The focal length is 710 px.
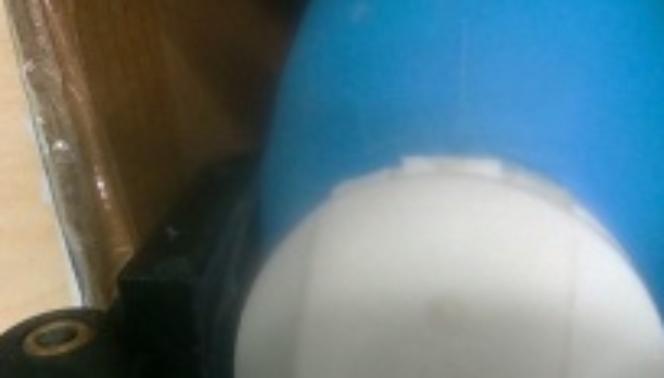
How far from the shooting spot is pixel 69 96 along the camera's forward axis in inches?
3.61

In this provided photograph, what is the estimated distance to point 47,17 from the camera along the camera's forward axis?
8.8 centimetres

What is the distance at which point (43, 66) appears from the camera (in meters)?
0.089

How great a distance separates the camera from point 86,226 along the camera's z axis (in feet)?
0.269

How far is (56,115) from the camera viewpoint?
0.092m

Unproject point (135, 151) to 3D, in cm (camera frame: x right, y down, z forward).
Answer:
(-2.3, -0.4, 8.5)

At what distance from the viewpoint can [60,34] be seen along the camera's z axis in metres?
0.089

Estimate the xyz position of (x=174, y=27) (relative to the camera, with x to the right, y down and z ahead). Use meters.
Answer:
(-0.025, -0.026, 0.116)

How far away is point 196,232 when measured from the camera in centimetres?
8.4

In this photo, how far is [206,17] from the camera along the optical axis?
0.127 metres

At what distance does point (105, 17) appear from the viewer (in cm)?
9.8

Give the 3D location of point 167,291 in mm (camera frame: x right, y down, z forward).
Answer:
(-17, 10, 74)
